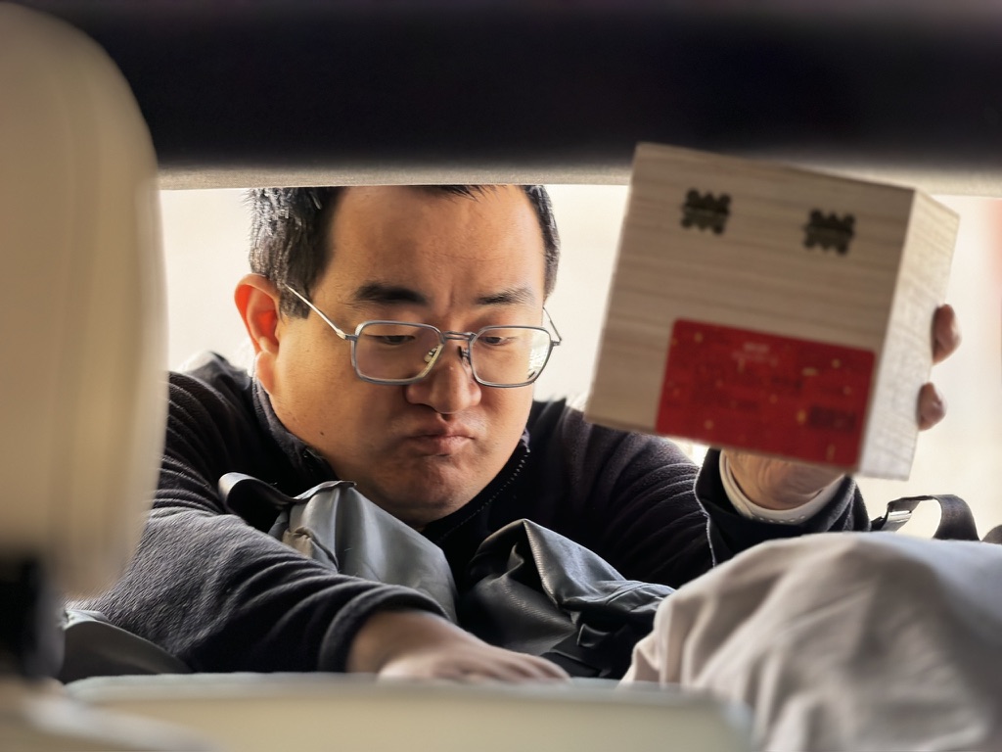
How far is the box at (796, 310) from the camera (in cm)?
162.4
